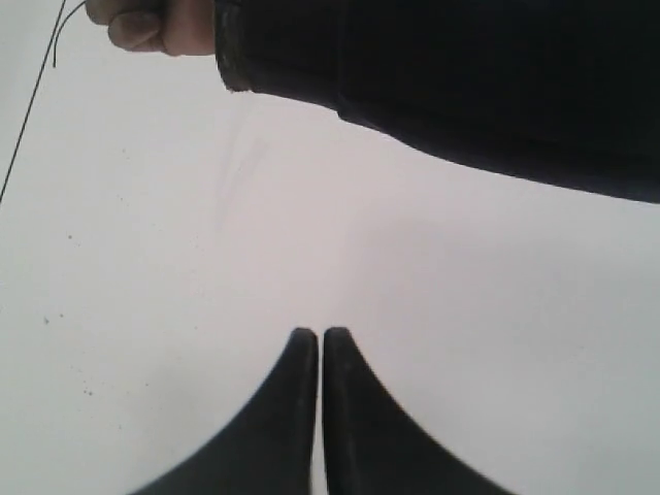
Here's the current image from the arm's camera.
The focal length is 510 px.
Query: please estimate depth for pixel [272, 21]
Result: 227 mm.
Query: Along the viewing direction, how far away is pixel [237, 380]?
Result: 712 mm.
Query: how far away is pixel [165, 414] from the camera in this shot
Result: 724 mm.
Query: What's the camera's distance to pixel [461, 321]?
Result: 669 mm.
Query: How far are pixel [161, 343] and pixel [461, 321] from each other?
Result: 423 mm.
